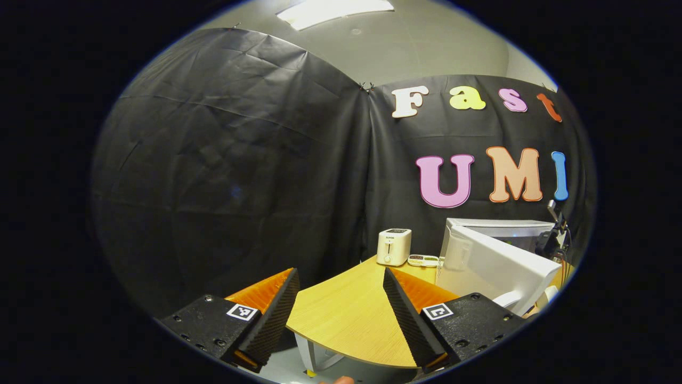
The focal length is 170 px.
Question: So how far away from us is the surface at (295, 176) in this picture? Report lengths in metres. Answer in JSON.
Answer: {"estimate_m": 0.605}

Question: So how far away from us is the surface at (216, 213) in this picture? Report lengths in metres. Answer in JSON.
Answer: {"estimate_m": 0.390}

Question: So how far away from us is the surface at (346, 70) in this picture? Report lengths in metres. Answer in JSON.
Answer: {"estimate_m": 1.029}

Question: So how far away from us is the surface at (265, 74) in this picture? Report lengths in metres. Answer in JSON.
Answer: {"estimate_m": 0.472}

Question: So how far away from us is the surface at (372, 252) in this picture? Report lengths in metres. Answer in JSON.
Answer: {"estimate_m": 0.926}

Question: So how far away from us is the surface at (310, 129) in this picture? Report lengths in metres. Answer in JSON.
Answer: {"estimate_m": 0.665}

